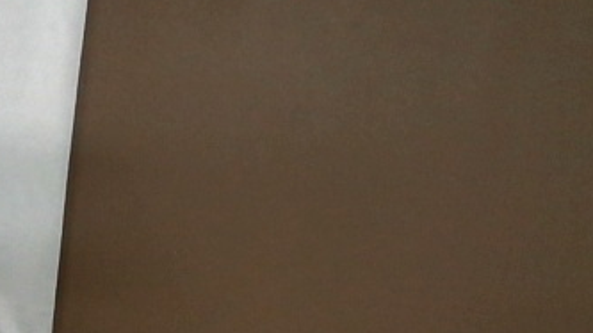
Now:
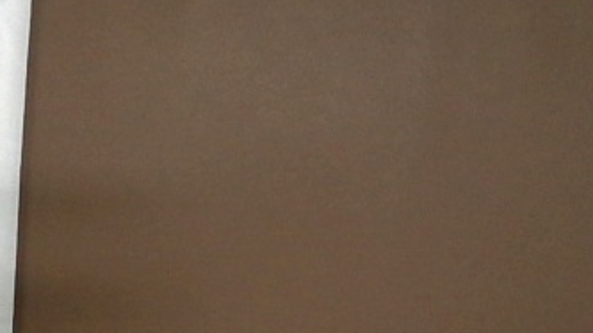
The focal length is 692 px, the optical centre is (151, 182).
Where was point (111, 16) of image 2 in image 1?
[168, 12]
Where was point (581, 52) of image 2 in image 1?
out of view
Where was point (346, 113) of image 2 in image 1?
[399, 121]
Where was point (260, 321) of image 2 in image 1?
[301, 325]
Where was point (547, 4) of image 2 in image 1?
out of view
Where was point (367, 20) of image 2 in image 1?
[427, 29]
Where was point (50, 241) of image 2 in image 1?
[95, 236]
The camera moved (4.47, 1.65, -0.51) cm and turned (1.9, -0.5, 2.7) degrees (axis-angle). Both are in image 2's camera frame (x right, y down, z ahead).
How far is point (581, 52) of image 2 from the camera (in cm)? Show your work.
In image 1: out of view, so can't triangulate
Estimated depth ≈ 55.1 cm
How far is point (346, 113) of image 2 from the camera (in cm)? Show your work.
In image 1: (399, 121)
Lens distortion: small
With the camera's turn undone = (399, 121) rotated by (-1.9, 0.5, -2.7) degrees = (403, 132)
Disparity in x = 403 - 346 = 57 px
Pixels from centre = 403 - 151 = 252 px
Depth = (focal length * move right - pixels from centre * move ahead) / disparity = (692 * 4.47 - 252 * (-0.51)) / 57 = (3093.24 - (-128.52)) / 57 = 3221.76 / 57 = 56.5 cm
